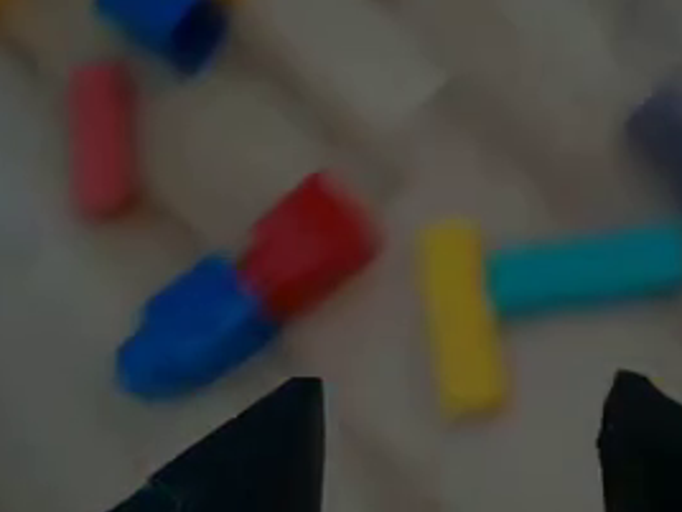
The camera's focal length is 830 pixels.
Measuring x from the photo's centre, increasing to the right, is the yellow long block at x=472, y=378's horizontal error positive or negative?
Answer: Positive.
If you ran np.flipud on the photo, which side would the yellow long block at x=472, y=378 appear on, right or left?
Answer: Right.
